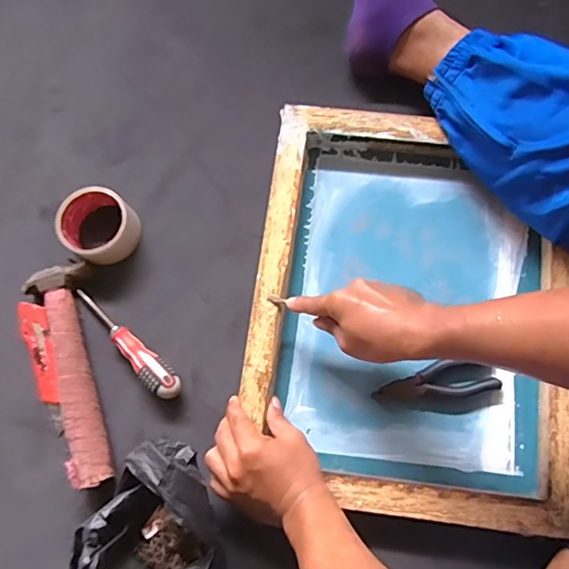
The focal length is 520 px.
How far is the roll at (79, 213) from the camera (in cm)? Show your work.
Opposite edges: (54, 226), (141, 227)
Real size parallel to the image plane ≈ 10.9 cm
Size in pixels = √((141 - 54)² + (227 - 226)²) = 87 px
Depth = focal length · real size / size in pixels = 520 · 10.9 / 87 = 65.1 cm
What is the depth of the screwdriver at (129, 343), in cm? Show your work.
Opposite edges: (75, 292), (178, 395)
Real size parallel to the image plane ≈ 17.5 cm
Size in pixels = √((178 - 75)² + (395 - 292)²) = 146 px
Depth = focal length · real size / size in pixels = 520 · 17.5 / 146 = 62.3 cm
